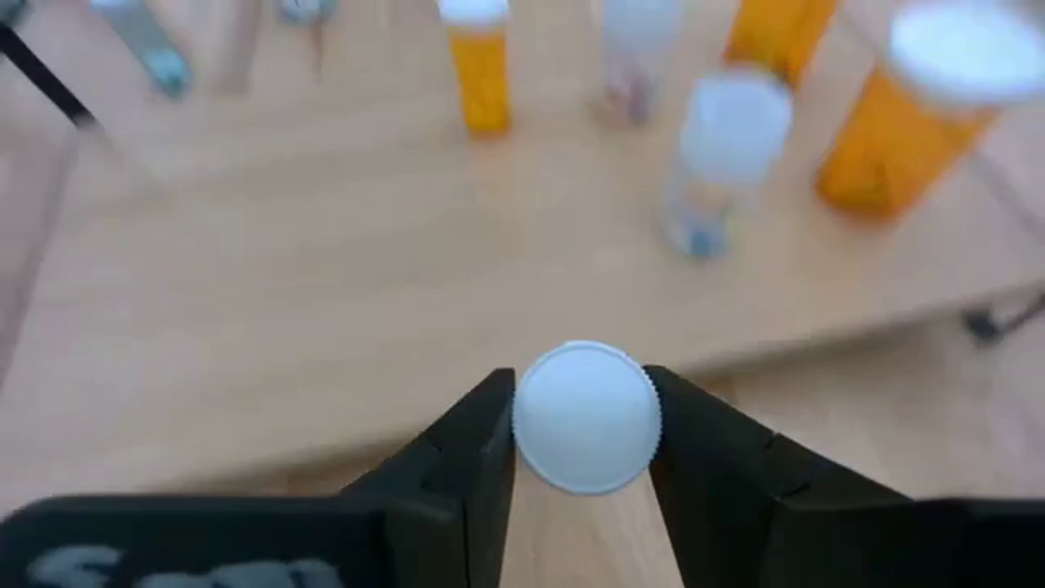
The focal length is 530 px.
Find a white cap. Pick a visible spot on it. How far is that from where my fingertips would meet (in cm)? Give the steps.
Where the fingertips would meet: at (577, 387), depth: about 10.9 cm
White cap: at (585, 407), depth: about 9.3 cm
Ahead = object depth - fingertip depth = 9.3 - 10.9 = -1.6 cm
Right of the fingertips: about 0.0 cm
Down from the fingertips: about 0.1 cm
Total distance = sqrt(ahead^2 + right^2 + down^2) = sqrt((-1.6)^2 + 0.0^2 + 0.1^2) = 1.6 cm
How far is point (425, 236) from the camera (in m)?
0.220
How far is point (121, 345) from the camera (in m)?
0.201
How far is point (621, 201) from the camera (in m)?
0.225
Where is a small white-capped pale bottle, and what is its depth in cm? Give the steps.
Location: (738, 120)
Edge pixels: (680, 149), (768, 173)
Apparent span = sqrt((768 - 680)^2 + (173 - 149)^2) = 91 px
Actual span: about 2.9 cm
Distance from the camera = focal length * actual span / apparent span = 530 * 2.9 / 91 = 16.9 cm
